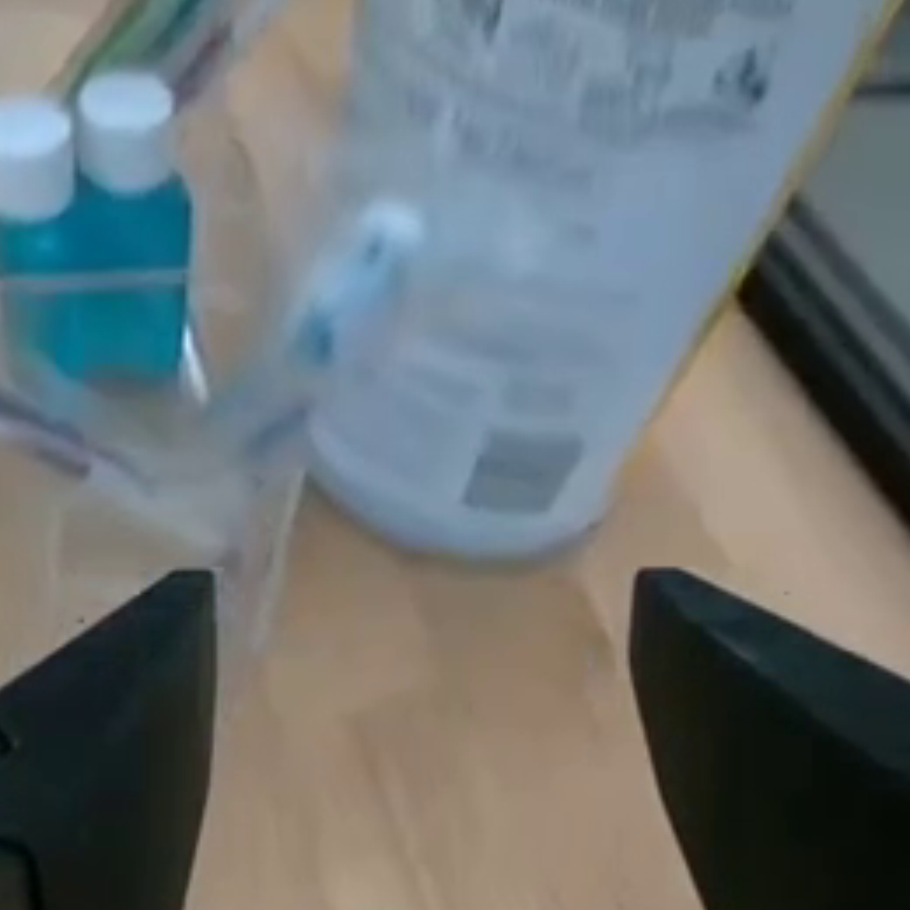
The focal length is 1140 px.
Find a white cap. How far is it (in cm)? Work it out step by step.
Pixel: (22, 131)
Endpoints: (22, 99), (22, 222)
Apparent size = 222 − 99 = 123 px
Physical size ≈ 2.8 cm
Depth = focal length × physical size / apparent size = 1140 × 2.8 / 123 = 26.0 cm
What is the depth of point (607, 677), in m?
0.29
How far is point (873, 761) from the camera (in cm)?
6.8
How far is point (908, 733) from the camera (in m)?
0.07
